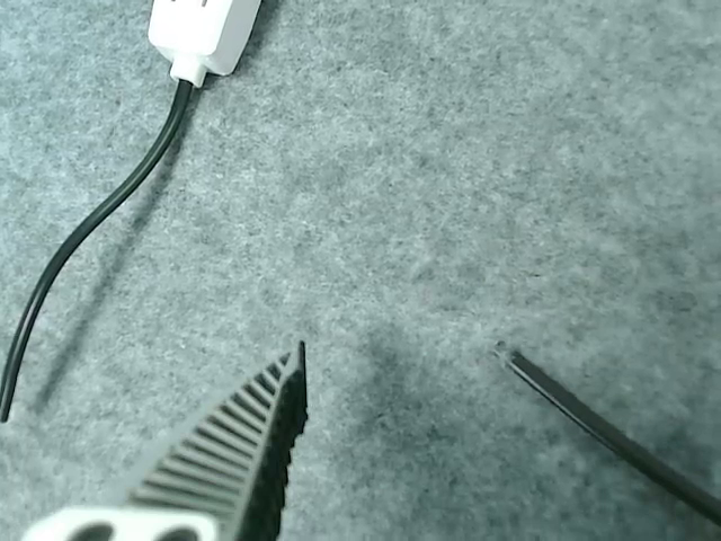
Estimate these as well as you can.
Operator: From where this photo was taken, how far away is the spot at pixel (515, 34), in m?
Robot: 0.174 meters or so.
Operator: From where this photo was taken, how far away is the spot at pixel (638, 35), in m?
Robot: 0.166 meters or so.
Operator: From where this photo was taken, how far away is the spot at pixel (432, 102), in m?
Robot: 0.173 meters or so.
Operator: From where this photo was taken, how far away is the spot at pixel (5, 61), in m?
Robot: 0.207 meters or so.
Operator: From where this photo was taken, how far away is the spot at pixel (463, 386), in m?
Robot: 0.147 meters or so.
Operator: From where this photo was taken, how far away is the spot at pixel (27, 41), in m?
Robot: 0.208 meters or so.
